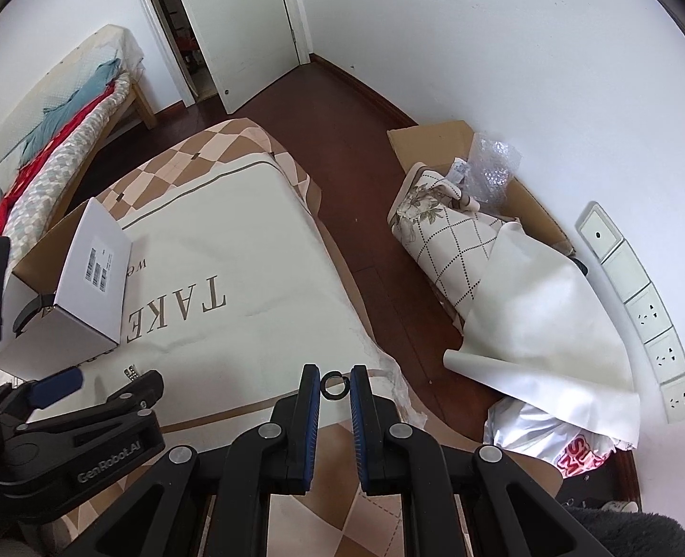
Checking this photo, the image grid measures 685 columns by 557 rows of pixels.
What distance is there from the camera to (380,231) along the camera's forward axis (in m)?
0.79

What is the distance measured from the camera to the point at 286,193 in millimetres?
246

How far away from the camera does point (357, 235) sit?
2.580 feet

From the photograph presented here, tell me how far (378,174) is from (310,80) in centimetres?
107.2

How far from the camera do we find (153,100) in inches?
56.75

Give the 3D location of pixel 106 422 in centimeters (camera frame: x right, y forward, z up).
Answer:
(-10.3, 8.5, -6.1)

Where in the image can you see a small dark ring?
(335,386)

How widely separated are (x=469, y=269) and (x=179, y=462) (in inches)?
18.63

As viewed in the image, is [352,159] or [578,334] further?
[352,159]

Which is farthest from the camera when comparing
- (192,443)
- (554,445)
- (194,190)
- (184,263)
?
(554,445)

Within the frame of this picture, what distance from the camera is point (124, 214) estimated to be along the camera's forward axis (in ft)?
0.89

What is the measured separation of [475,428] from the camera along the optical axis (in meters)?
0.49

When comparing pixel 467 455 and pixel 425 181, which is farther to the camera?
pixel 425 181

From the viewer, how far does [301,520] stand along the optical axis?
113 mm

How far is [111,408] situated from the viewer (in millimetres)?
96

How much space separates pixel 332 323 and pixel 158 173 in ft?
1.01

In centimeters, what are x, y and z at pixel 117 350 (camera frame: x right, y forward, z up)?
(-18.0, 17.9, -5.4)

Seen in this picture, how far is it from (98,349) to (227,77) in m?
1.58
